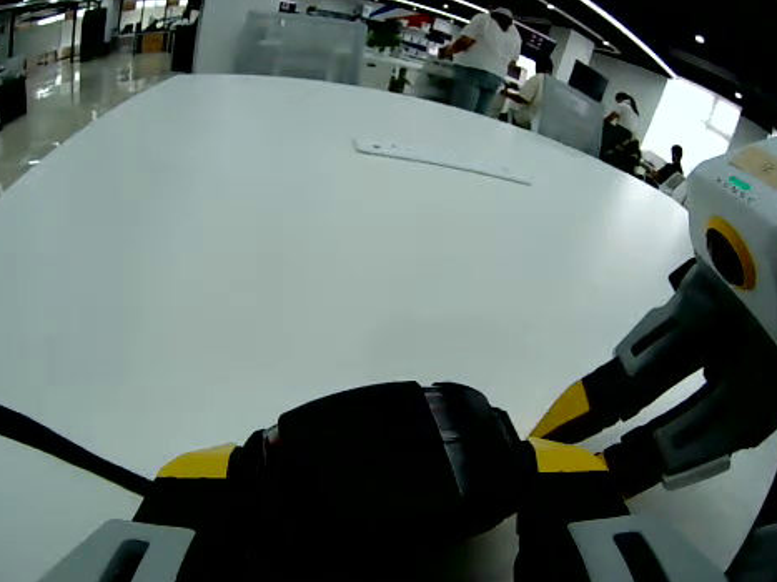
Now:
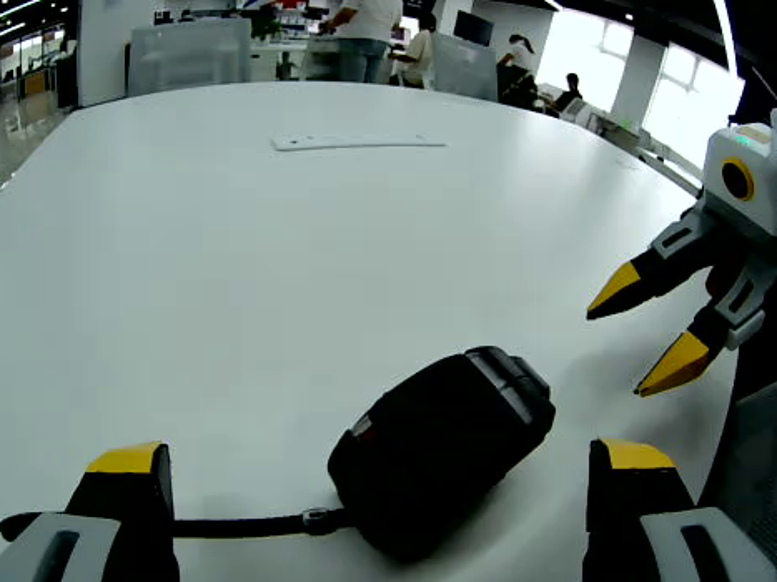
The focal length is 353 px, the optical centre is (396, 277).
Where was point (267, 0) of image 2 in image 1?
[392, 14]
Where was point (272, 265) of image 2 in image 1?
[308, 253]
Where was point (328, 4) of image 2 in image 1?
[452, 30]
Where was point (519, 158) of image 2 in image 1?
[604, 216]
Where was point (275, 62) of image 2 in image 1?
[390, 75]
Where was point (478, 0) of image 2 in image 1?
[596, 54]
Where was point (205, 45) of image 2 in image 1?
[321, 43]
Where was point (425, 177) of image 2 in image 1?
[498, 210]
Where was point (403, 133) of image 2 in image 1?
[491, 165]
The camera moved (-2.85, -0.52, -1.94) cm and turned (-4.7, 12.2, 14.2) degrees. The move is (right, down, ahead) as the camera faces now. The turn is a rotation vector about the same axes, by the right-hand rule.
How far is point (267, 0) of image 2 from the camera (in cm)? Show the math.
Same point in image 1: (392, 14)
Lens distortion: too large to triangulate
Estimated depth ≈ 449.3 cm
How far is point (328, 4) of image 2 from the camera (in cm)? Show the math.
Same point in image 1: (452, 30)
Lens distortion: too large to triangulate
Estimated depth ≈ 494.8 cm
